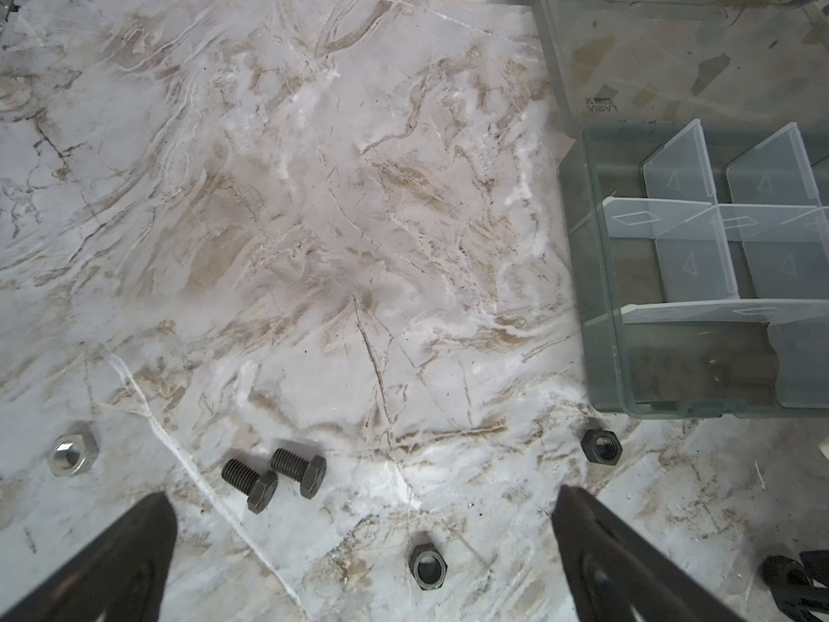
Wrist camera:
Would a 200 mm advance of the TCP along its approach vector fall short of the black hex nut at (601, 445)? -> Nope
Which way is the silver nut at (73, 453) from the fingertips, left or right, and how far? A rough figure will do. -> Left by 196 mm
Say whether the arm needs to shift left or right to align with the black hex nut at (601, 445). -> Right
